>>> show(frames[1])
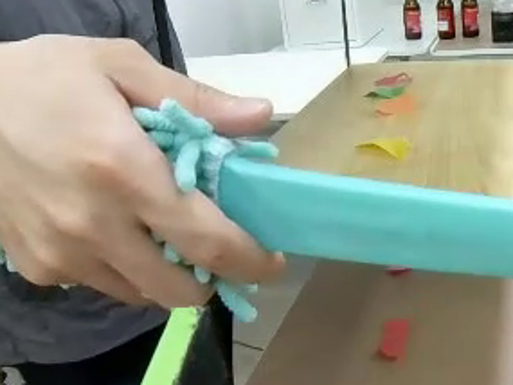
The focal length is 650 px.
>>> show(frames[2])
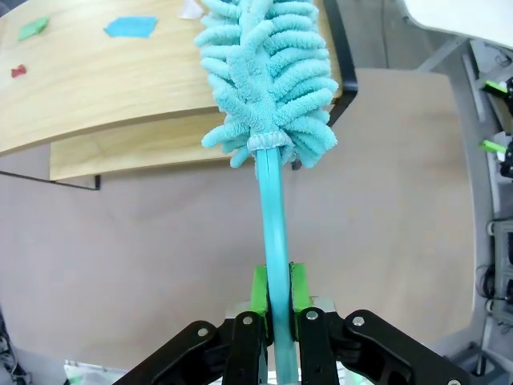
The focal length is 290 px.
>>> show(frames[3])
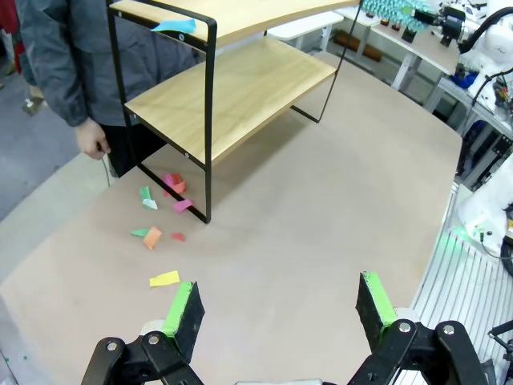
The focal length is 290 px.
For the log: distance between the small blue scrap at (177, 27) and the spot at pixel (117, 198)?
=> 380 mm
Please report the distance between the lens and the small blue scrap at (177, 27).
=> 243 mm
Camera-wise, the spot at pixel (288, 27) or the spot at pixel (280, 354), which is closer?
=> the spot at pixel (280, 354)
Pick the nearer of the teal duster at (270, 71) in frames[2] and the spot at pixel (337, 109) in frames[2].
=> the teal duster at (270, 71) in frames[2]
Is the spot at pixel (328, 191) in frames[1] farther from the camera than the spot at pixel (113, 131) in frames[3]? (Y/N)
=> N
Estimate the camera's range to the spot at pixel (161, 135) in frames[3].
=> 412 mm
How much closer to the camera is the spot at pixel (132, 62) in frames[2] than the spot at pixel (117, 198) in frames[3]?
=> 325 mm
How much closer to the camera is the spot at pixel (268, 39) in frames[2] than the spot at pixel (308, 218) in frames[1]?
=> 113 mm
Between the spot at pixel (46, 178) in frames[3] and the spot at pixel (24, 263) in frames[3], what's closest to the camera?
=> the spot at pixel (24, 263) in frames[3]
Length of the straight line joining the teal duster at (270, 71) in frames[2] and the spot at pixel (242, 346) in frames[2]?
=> 105 mm
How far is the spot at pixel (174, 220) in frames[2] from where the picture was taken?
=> 531 mm
